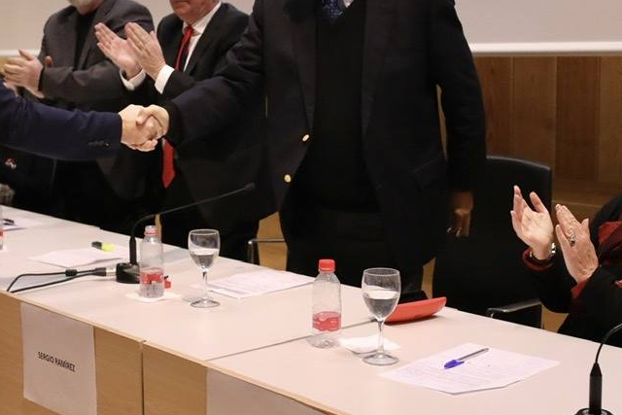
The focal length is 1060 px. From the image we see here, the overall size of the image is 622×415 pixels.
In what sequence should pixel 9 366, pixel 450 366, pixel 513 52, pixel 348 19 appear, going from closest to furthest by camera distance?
pixel 450 366 → pixel 9 366 → pixel 348 19 → pixel 513 52

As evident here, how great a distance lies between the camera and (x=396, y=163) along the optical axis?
2712 mm

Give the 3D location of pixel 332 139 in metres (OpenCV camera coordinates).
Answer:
(0.05, -0.17, 2.74)

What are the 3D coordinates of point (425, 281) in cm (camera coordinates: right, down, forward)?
(48, 31, 449)

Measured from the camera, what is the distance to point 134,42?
3.04 metres

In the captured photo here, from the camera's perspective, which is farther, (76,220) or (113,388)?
(76,220)

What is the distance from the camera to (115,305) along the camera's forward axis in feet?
7.01

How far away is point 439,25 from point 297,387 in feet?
4.47

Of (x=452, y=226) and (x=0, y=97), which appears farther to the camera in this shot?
(x=452, y=226)

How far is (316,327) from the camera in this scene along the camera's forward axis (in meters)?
1.93

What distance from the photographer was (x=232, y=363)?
1.74 metres

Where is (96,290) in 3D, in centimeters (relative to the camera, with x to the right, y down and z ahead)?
(-47, 18, 229)

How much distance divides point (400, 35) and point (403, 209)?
44cm

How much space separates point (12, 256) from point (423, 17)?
1.21 m

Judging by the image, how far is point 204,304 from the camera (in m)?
2.17

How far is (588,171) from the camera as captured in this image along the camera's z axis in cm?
412

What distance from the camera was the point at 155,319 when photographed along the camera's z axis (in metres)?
2.03

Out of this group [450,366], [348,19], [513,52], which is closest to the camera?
[450,366]

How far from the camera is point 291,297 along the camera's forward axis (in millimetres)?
2275

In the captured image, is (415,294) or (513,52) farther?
(513,52)

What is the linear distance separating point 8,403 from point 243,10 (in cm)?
241

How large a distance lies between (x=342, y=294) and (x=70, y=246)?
0.89 m

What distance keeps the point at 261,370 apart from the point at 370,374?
18cm
